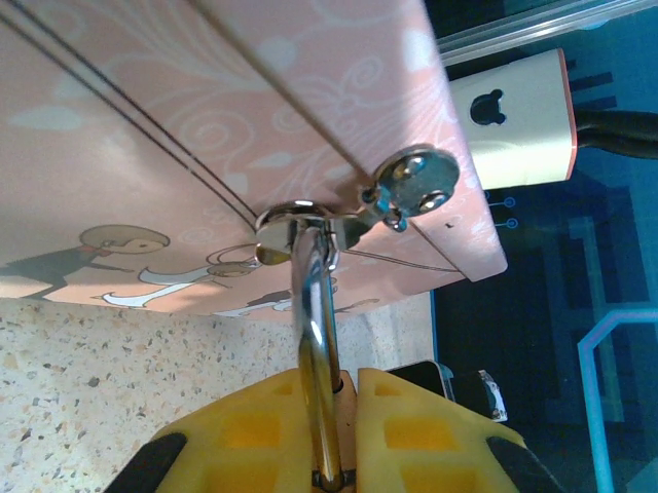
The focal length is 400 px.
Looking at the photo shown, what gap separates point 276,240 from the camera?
79 mm

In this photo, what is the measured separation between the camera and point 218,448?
62 mm

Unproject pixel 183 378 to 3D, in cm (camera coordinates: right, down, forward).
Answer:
(-6.2, 5.6, 17.0)

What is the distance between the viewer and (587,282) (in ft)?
1.957

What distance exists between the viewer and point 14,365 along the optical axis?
0.115 m

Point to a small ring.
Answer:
(293,220)

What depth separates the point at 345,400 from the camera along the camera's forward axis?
7.9cm

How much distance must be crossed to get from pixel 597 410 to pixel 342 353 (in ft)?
1.529

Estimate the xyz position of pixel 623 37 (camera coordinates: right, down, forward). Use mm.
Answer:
(475, -336, 639)

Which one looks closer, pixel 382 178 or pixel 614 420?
pixel 382 178

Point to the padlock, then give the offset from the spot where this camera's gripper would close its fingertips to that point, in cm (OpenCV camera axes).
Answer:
[311,309], offset (-0.4, -2.3, -2.4)

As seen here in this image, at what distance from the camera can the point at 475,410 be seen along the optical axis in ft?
0.652

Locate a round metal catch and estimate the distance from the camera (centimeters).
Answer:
(413, 184), 6.5 centimeters

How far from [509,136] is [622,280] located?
0.311 m

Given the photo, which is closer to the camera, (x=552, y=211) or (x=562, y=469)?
(x=562, y=469)

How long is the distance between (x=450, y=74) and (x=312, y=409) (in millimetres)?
817

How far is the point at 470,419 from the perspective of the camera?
67 mm

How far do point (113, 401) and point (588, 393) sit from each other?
641 mm

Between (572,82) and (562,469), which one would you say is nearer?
(562,469)

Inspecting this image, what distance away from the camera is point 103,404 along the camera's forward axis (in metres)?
0.137
